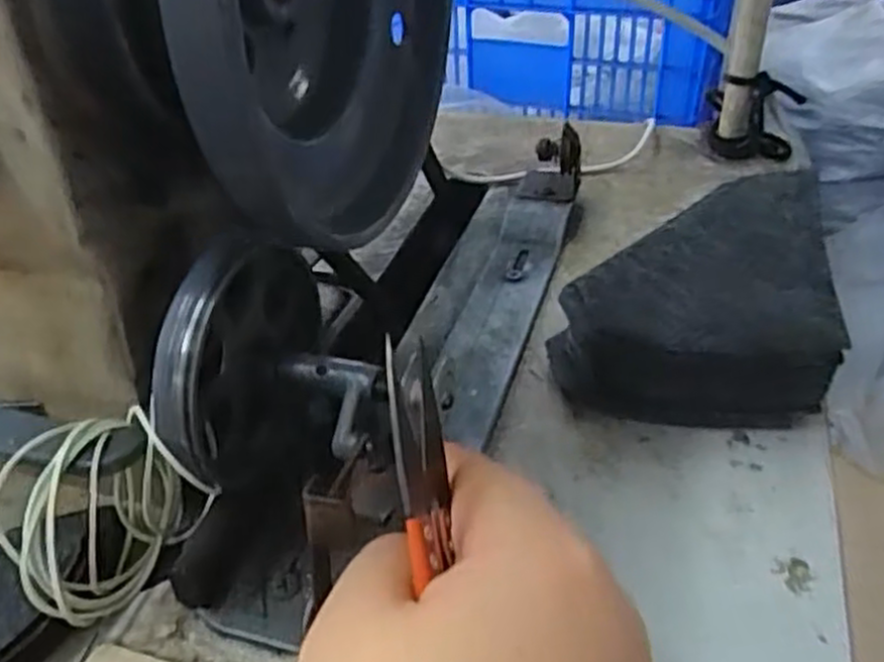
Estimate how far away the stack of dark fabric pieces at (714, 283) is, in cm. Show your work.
Endpoints: (545, 342), (848, 340)
True size ≈ 12.3 cm
Size in the image = √((848 − 545)² + (342 − 340)²) = 303 px
Focal length ≈ 770 px
Depth = focal length × true size / size in the image = 770 × 12.3 / 303 = 31.3 cm
